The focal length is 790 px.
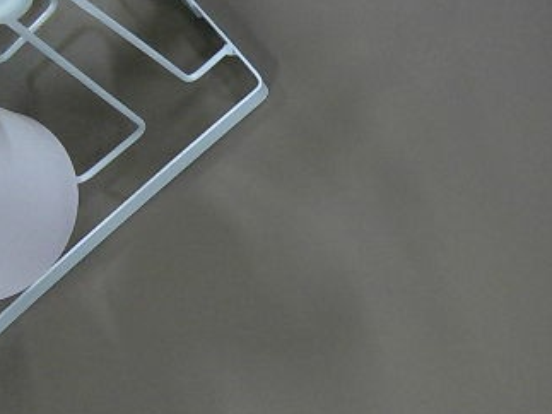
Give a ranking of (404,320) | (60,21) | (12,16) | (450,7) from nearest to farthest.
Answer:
(12,16) → (404,320) → (450,7) → (60,21)

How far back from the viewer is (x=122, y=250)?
39.6 cm

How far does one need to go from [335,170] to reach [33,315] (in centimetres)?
16.2

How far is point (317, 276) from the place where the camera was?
1.229 feet

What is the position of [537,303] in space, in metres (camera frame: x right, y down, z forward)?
(0.119, 0.044, 0.352)

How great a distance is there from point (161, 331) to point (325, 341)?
3.10 inches

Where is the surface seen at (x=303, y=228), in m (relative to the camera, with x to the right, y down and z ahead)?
(0.013, 0.010, 0.381)

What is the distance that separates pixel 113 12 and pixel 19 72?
0.057 metres

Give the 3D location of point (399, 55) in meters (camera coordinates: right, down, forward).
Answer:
(0.060, -0.074, 0.388)

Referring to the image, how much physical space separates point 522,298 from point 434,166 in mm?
74

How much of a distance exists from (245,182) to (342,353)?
95 mm

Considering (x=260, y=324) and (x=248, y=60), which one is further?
(x=248, y=60)

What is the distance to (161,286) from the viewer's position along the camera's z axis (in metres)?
0.388

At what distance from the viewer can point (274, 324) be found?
1.227ft

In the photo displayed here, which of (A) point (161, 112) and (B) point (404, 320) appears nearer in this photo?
(B) point (404, 320)

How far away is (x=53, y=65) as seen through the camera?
421mm

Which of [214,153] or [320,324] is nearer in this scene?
[320,324]

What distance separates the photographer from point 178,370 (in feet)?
1.242

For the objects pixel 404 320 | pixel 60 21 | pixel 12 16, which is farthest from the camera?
pixel 60 21

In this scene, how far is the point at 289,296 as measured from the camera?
375 mm

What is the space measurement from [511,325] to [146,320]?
172mm

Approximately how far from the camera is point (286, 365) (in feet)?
1.211

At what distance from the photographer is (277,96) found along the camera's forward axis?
396 mm
